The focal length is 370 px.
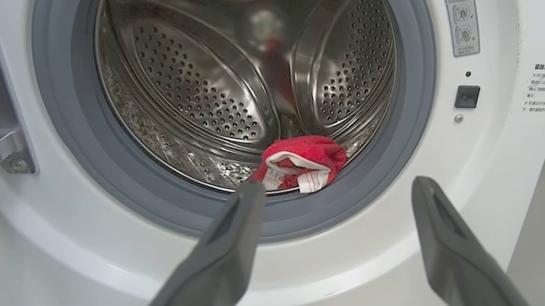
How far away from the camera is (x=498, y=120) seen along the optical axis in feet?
1.046

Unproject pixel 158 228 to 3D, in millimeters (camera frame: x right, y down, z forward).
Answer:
(-108, 74, 393)

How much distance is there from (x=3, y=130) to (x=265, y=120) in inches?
16.88

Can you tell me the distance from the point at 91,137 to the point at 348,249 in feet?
0.873

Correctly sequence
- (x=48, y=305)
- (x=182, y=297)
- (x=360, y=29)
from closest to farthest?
1. (x=182, y=297)
2. (x=48, y=305)
3. (x=360, y=29)

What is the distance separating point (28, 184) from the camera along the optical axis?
36.9 cm

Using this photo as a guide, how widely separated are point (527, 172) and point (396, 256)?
164mm

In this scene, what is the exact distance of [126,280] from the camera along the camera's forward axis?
408 millimetres

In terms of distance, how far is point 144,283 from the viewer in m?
0.414

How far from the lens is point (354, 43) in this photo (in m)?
0.643

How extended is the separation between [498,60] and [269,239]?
11.15 inches

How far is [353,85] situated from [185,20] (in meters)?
0.303

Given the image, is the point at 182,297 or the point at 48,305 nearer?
the point at 182,297

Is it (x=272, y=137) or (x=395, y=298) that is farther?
(x=272, y=137)

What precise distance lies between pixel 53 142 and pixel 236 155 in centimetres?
41.1

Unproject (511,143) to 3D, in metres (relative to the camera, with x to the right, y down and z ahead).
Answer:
(0.228, -0.009, 0.321)

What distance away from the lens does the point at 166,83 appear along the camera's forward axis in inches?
27.84

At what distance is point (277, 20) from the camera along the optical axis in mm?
632

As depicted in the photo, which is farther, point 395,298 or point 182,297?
point 395,298

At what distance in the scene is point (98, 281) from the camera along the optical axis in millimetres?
398

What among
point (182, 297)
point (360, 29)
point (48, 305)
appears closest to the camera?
point (182, 297)

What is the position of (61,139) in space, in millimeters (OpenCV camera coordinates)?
(-174, -12, 351)

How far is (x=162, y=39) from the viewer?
0.672 m
